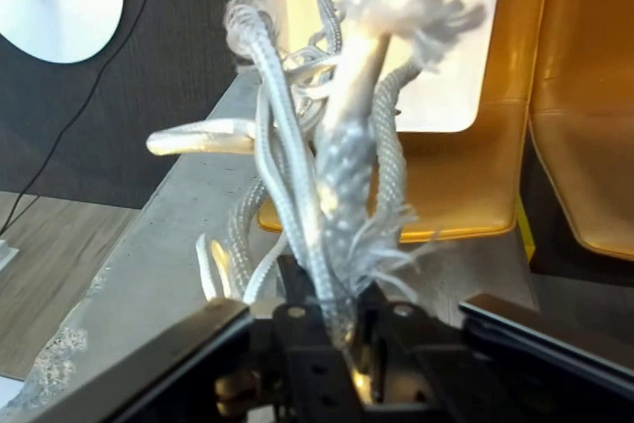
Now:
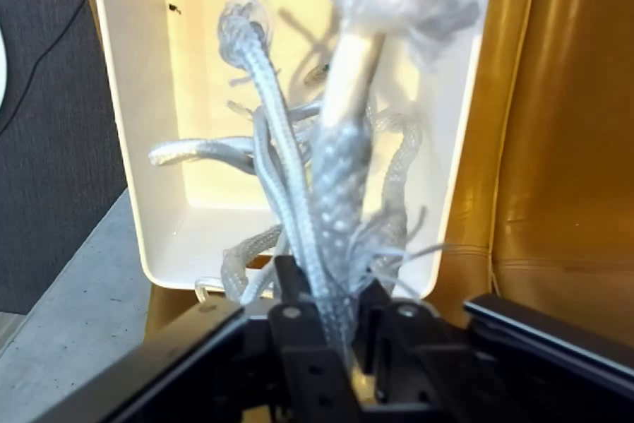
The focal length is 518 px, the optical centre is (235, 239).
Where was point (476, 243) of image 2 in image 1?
[517, 96]
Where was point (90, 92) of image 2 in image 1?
[194, 6]
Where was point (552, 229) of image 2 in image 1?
[581, 83]
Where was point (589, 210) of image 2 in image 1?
[611, 66]
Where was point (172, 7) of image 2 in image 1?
out of view
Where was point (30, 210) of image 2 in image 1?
[142, 116]
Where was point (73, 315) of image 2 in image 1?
[201, 176]
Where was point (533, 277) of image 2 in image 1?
[562, 122]
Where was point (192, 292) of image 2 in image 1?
hidden
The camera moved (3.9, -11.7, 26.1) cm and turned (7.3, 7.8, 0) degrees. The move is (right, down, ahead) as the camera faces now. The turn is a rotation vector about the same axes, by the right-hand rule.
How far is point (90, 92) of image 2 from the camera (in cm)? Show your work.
In image 1: (194, 6)
Lens distortion: small
With the camera's turn undone = (194, 6) rotated by (-7.3, -7.8, 0) degrees = (125, 78)
Shift in x = 125 − 90 = 35 px
Pixels from centre = 125 − 235 = -110 px
Depth = (focal length × move right − pixels from centre × move ahead) ÷ shift = (518 × 3.9 − (-110) × 26.1) ÷ 35 = (2020.2 − (-2871)) ÷ 35 = 4891.2 ÷ 35 = 139.7 cm
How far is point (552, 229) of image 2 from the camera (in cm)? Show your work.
In image 1: (581, 83)
Lens distortion: small
With the camera's turn undone = (581, 83) rotated by (-7.3, -7.8, 0) degrees = (479, 161)
Shift in x = 479 − 552 = -73 px
Pixels from centre = 479 − 235 = 244 px
Depth = (focal length × move right − pixels from centre × move ahead) ÷ shift = (518 × 3.9 − 244 × 26.1) ÷ (-73) = (2020.2 − 6368.4) ÷ (-73) = -4348.2 ÷ (-73) = 59.6 cm
